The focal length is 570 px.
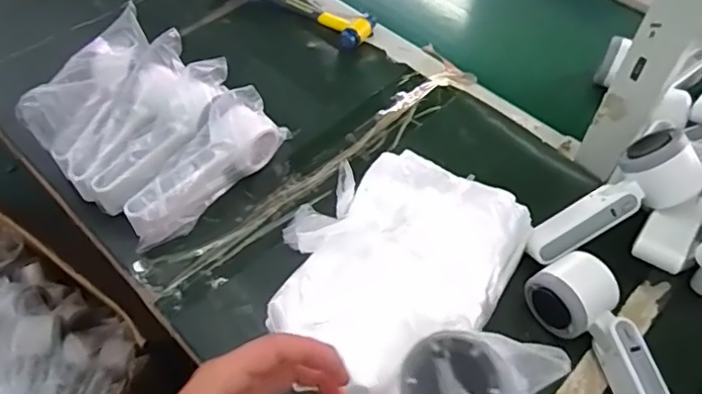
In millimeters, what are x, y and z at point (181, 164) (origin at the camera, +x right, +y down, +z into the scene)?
(-162, -31, 548)

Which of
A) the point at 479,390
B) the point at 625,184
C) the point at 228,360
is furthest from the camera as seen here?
the point at 625,184

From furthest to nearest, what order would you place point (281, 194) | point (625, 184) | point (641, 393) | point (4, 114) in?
point (4, 114) → point (281, 194) → point (625, 184) → point (641, 393)

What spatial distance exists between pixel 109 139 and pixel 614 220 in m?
0.480

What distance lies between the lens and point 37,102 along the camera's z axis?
1.766 feet

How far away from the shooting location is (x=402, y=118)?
637 mm

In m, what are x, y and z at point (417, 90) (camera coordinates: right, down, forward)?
(0.079, -0.126, 0.676)

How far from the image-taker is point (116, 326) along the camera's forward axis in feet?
2.850

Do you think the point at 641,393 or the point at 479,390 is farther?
the point at 641,393

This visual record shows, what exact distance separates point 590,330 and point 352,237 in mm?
209

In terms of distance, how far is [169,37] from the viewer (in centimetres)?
59.2

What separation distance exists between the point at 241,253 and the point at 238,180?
0.088 metres

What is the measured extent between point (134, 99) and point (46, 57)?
0.726 feet

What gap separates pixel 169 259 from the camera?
535mm

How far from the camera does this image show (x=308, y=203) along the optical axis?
567 millimetres

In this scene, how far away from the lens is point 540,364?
0.299 m

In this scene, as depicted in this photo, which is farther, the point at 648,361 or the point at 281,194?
the point at 281,194

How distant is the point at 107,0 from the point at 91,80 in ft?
0.898

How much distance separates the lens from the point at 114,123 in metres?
0.571

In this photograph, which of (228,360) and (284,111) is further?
(284,111)

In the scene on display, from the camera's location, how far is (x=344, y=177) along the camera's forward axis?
507 mm

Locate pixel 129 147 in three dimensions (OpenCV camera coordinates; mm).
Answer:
(-214, -47, 552)

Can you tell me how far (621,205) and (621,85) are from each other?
109mm
